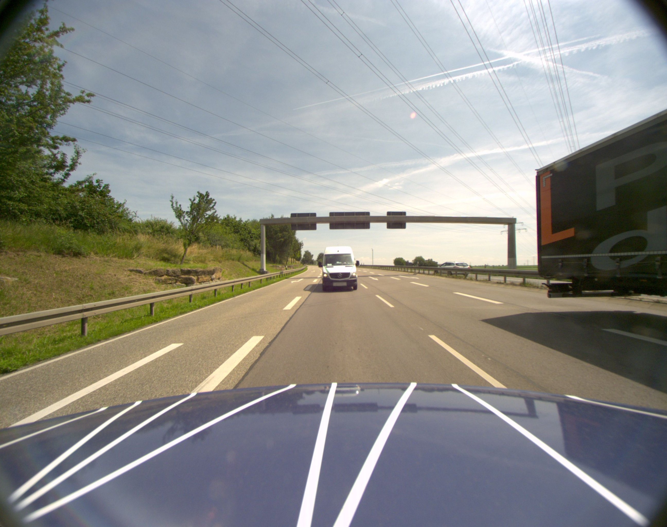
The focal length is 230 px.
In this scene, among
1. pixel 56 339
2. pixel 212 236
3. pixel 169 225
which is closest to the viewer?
pixel 56 339

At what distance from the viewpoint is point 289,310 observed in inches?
336

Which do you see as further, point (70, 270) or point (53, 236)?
point (53, 236)

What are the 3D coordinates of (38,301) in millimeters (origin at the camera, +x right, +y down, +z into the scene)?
(-8619, 1018, 6823)

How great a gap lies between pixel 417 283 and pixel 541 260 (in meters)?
10.5

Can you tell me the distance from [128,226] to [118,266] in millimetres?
4722

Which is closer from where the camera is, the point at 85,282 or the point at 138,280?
the point at 85,282

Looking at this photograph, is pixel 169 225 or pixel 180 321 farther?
pixel 169 225

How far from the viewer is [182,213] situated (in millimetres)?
15275

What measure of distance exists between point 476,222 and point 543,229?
22720 millimetres

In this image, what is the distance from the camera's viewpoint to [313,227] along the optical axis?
27.7 m

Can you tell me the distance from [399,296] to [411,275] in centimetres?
1511

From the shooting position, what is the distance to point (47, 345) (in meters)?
5.47

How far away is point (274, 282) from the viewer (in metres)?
20.0

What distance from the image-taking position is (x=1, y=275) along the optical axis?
6.81m

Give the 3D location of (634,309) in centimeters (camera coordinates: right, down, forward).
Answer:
(877, 126, 685)

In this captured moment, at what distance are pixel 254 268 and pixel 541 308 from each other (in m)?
24.9

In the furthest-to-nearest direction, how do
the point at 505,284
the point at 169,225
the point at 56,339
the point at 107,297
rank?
1. the point at 169,225
2. the point at 505,284
3. the point at 107,297
4. the point at 56,339

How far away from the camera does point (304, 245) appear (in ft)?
169

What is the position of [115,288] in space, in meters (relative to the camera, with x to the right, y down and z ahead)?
(-8.82, 0.88, 9.42)

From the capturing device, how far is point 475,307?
321 inches

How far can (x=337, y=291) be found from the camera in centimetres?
1342

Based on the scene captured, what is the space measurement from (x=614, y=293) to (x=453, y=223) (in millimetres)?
23709
